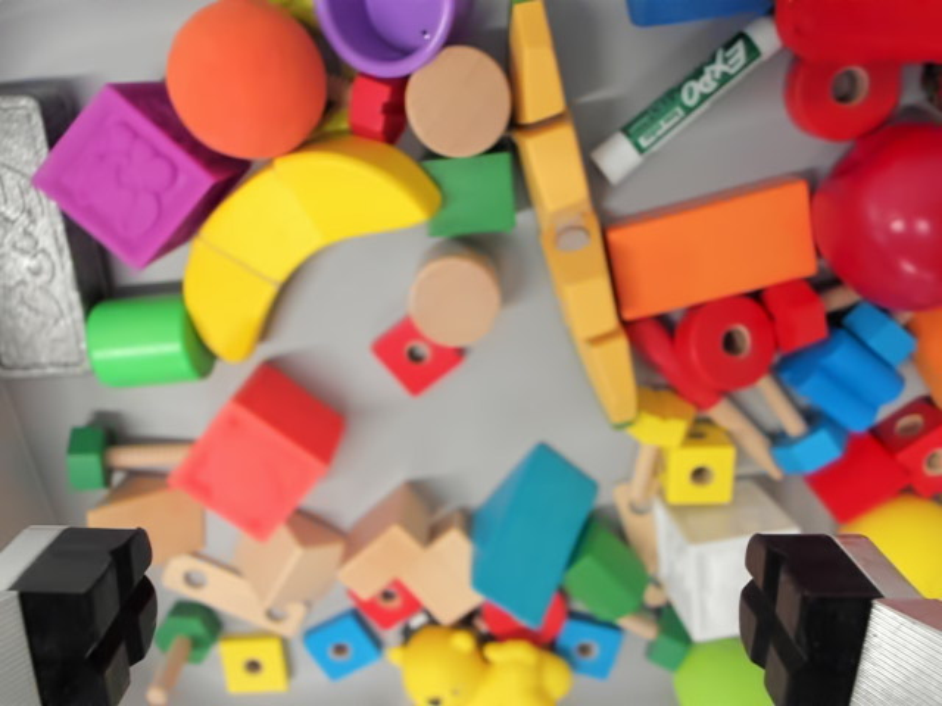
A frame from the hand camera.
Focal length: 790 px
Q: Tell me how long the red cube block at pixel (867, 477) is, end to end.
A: Around 3.9 centimeters.
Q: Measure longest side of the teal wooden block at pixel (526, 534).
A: Around 8.0 centimeters.
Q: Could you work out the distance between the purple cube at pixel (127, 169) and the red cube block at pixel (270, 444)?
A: Around 12.5 centimeters.
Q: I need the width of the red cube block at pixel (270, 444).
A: Around 5.1 centimeters.
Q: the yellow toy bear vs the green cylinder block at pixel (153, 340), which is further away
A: The yellow toy bear.
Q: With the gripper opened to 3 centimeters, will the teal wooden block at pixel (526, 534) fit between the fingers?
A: Nope.
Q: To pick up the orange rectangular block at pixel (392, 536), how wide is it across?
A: Around 5.5 centimeters.
